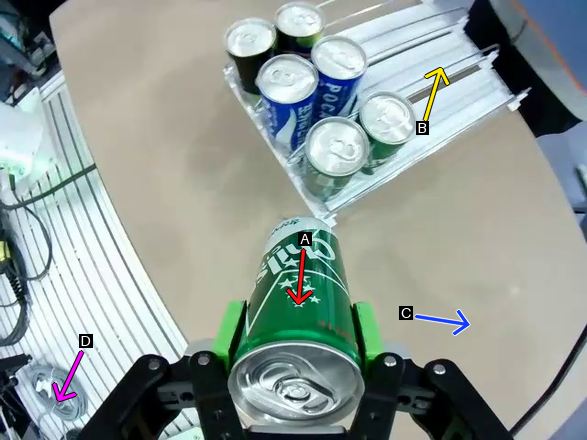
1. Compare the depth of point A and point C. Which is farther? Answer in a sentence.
Out of point A and point C, the one further from the camera is point C.
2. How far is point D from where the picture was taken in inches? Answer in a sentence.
Measured from the camera, point D is 19.4in away.
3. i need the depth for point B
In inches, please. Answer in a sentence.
The camera is separated from point B by 16.4in.
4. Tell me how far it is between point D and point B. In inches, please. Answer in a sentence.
The real-world distance between point D and point B is approximately 36.2in.
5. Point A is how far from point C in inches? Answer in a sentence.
distance from point C to point A is roughly 14.8in
